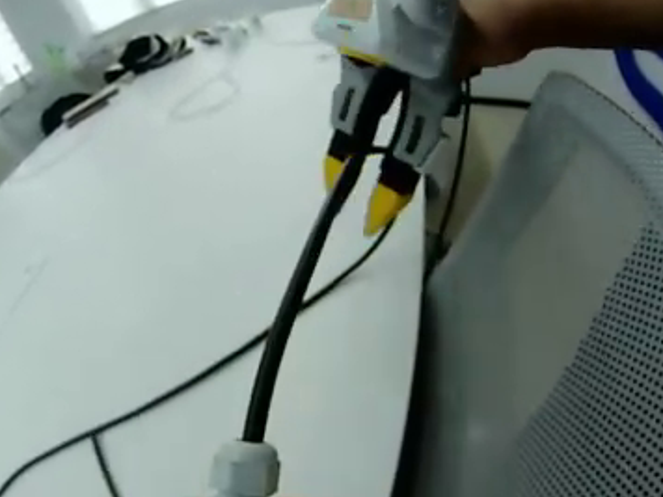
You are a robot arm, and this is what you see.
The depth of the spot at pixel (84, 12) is 1.960 m.
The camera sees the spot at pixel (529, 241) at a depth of 0.237 m.
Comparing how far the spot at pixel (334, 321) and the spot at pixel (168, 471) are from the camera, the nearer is the spot at pixel (168, 471).
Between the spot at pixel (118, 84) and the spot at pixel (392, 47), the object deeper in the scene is the spot at pixel (118, 84).
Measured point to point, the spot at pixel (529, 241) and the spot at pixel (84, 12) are 2.939 m apart.
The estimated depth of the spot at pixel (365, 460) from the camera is 0.265 m.
